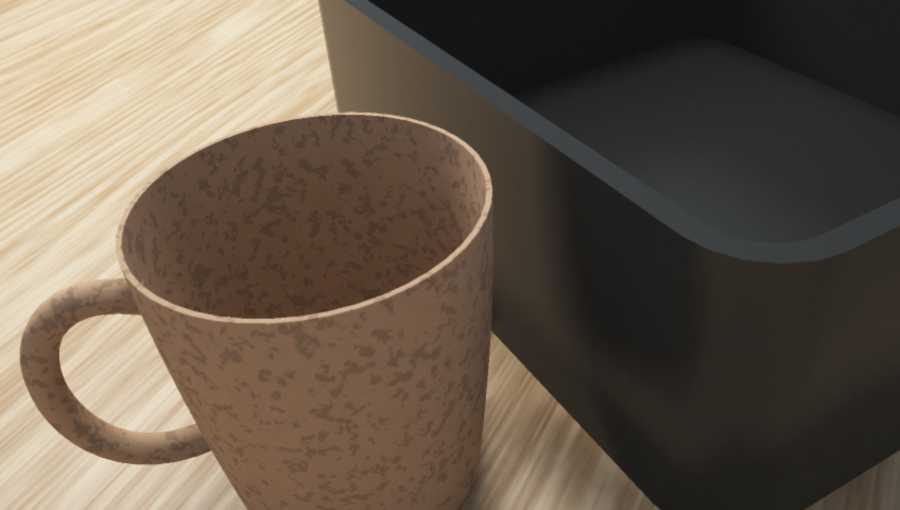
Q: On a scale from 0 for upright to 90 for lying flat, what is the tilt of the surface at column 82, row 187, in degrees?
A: 90
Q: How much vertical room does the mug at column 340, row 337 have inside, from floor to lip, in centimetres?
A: 10.0
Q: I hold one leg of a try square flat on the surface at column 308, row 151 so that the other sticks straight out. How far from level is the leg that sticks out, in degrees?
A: 1
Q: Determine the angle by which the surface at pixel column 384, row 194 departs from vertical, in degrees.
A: 4
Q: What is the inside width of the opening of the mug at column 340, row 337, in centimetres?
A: 9.7
